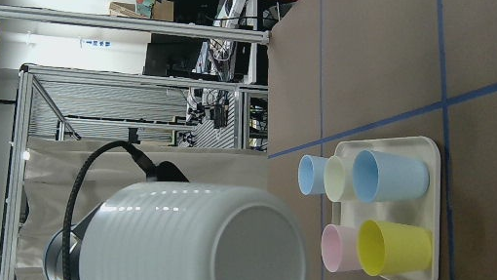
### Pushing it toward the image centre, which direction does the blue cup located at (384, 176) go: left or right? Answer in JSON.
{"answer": "left"}

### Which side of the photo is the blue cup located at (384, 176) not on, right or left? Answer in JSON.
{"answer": "left"}

